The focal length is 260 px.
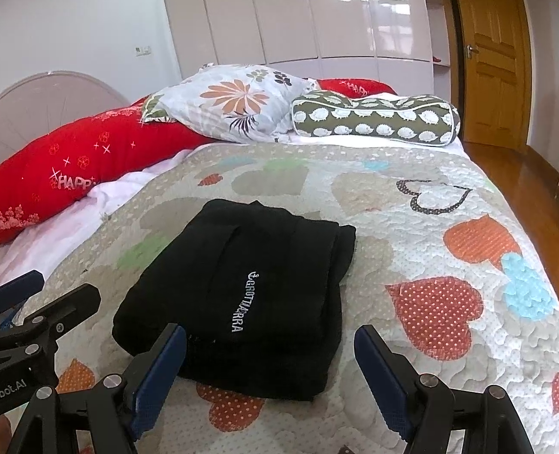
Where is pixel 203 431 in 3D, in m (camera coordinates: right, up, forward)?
(-0.053, -0.142, 0.139)

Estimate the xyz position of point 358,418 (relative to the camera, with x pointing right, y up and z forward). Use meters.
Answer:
(0.055, -0.125, 0.136)

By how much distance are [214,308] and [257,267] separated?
52 millimetres

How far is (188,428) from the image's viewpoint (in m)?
0.141

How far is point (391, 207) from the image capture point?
1.061 ft

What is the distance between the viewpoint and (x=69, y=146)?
55.5 centimetres

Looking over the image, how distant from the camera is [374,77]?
1658 millimetres

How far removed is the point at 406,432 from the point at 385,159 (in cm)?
48.1

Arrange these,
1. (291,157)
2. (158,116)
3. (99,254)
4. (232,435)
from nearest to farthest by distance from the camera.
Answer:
1. (232,435)
2. (99,254)
3. (291,157)
4. (158,116)

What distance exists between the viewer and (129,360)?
7.62 inches

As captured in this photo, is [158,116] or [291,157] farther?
[158,116]

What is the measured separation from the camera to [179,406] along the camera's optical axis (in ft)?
0.516

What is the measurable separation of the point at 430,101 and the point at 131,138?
2.510 ft

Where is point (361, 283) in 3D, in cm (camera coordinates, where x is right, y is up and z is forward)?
(7.5, -5.1, 23.0)

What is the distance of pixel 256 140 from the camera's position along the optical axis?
2.091 feet

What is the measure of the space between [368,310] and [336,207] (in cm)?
16.9

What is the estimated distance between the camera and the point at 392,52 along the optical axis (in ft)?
4.920

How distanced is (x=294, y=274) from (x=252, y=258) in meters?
0.044

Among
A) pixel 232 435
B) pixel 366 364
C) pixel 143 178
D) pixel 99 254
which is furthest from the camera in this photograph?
pixel 143 178

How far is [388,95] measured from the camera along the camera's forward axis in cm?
99.4

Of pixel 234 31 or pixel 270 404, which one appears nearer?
pixel 270 404

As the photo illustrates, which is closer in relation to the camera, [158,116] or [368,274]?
[368,274]

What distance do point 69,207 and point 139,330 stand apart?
70.9 centimetres
